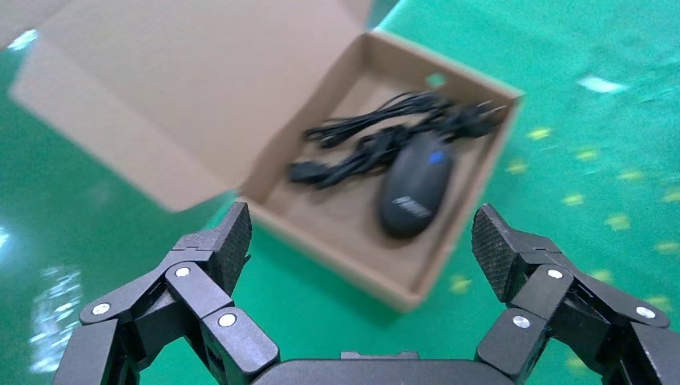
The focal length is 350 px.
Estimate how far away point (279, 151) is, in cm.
33.2
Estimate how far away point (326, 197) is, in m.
0.350
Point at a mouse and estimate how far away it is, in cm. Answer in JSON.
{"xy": [411, 192], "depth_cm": 30.7}
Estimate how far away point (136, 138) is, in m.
0.261
